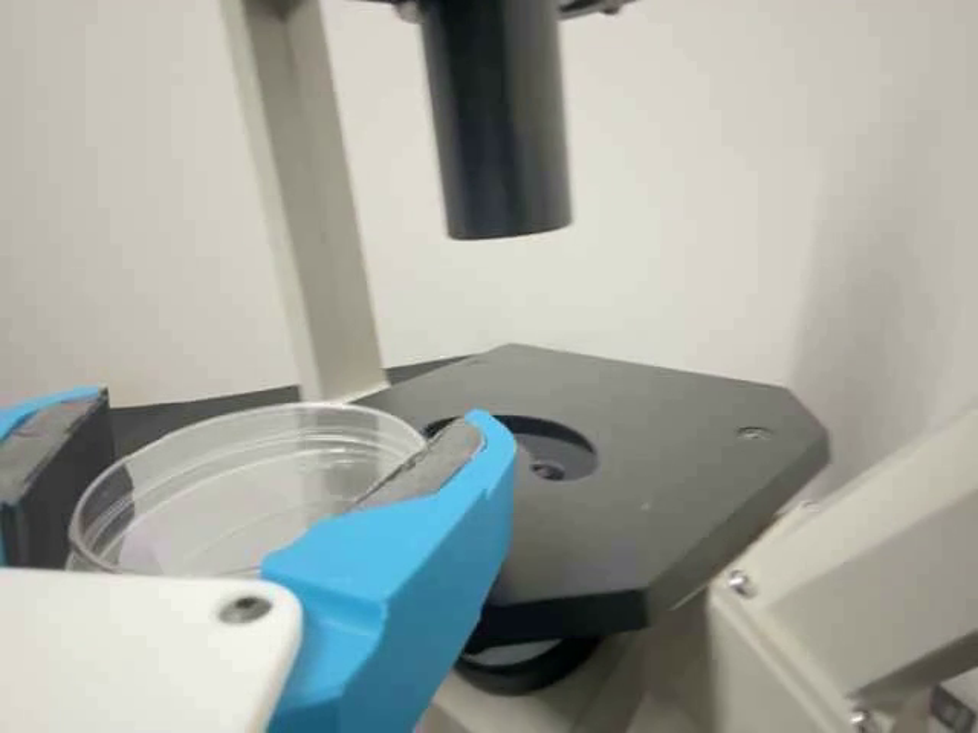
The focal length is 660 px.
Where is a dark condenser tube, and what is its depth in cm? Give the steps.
Location: (491, 49)
Edge pixels: (434, 120), (563, 112)
Size in pixels = √((563 − 434)² + (120 − 112)²) = 129 px
Real size ≈ 4.3 cm
Distance = focal length × real size / size in pixels = 660 × 4.3 / 129 = 22.0 cm
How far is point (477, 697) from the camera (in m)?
0.267
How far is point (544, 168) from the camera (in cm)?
22.2
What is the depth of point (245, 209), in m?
1.031
